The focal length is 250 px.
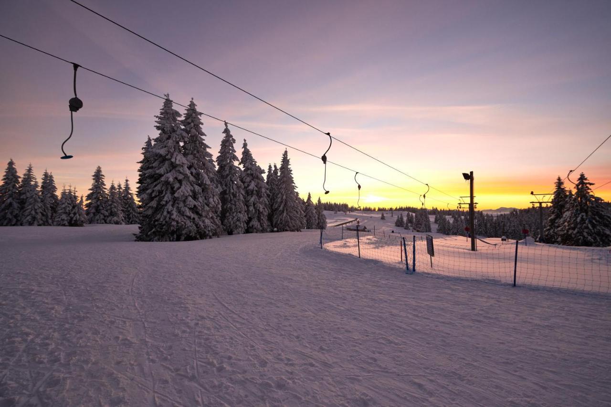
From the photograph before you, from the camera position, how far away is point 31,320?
5.64 metres

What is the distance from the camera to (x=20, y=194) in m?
44.3

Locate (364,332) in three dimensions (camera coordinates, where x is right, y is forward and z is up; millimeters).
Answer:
(1309, 5457, -2838)

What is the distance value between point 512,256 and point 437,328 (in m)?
16.4

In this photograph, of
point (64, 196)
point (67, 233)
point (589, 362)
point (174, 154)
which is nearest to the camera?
point (589, 362)

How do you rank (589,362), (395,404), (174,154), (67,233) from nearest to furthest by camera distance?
(395,404), (589,362), (174,154), (67,233)

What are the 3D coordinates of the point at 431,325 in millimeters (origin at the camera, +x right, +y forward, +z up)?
(2966, 5844, -2871)

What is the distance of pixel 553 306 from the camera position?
7.05 m

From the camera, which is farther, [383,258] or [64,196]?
[64,196]

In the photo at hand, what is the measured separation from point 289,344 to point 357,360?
1.36m

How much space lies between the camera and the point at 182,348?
4.70 metres

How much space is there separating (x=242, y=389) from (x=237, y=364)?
0.65 m

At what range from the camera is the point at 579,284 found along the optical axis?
9516 millimetres

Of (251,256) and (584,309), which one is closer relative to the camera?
(584,309)

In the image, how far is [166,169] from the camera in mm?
23219

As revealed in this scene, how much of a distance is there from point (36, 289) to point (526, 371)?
12542 mm

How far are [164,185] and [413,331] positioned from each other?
24.1 m

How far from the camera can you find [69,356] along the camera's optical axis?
435cm

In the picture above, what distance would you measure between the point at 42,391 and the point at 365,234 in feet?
135

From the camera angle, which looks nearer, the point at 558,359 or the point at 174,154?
the point at 558,359

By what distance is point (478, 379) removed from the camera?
389 cm

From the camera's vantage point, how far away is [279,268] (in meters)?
12.0

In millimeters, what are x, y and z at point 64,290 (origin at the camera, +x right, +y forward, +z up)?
(-7521, 7738, -2713)
